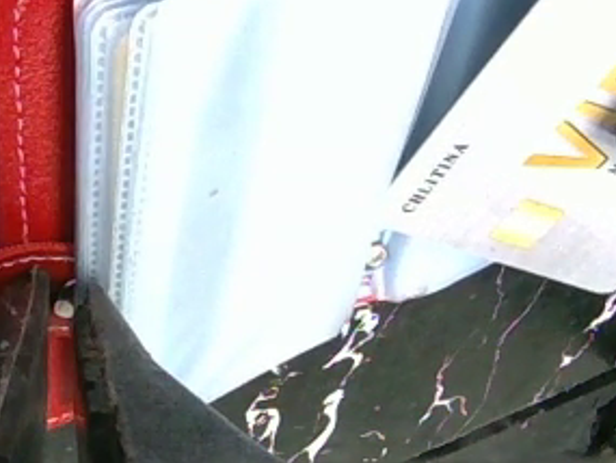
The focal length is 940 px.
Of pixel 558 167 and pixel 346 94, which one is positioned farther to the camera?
pixel 558 167

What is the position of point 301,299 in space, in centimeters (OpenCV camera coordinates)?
(-0.2, 1.3, 18.0)

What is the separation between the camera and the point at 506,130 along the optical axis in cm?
16.7

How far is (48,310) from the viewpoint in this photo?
0.442 feet

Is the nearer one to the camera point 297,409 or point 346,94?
point 346,94

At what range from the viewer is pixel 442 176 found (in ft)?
0.570

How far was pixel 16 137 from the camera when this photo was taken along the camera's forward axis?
0.394ft

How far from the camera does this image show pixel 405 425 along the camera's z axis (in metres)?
0.288

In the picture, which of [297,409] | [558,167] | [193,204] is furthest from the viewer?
[297,409]

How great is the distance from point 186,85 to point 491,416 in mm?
227

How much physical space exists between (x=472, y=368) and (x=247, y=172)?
0.525ft

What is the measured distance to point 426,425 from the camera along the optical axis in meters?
0.299

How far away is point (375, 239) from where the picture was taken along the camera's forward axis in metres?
0.182

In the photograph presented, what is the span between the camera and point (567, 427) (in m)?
0.381

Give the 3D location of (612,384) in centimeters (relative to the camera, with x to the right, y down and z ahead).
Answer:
(10.5, 5.4, 37.5)

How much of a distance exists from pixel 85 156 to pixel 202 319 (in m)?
0.048

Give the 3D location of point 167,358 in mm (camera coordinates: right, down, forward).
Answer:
(-24, 22, 162)

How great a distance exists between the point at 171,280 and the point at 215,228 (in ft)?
0.036

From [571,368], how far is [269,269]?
194mm

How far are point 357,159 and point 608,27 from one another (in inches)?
1.63

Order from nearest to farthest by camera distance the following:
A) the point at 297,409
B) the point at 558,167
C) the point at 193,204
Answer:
1. the point at 193,204
2. the point at 558,167
3. the point at 297,409

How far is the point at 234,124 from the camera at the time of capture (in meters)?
0.134
